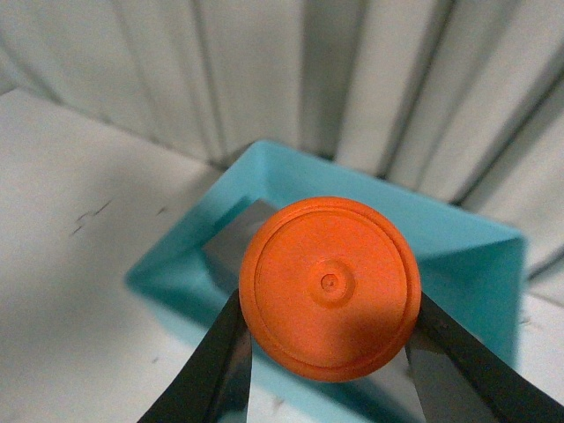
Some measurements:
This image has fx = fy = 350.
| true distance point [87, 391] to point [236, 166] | 270 mm |
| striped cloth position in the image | striped cloth not visible |
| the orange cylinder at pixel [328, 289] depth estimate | 86 mm |
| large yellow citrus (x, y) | no large yellow citrus in view |
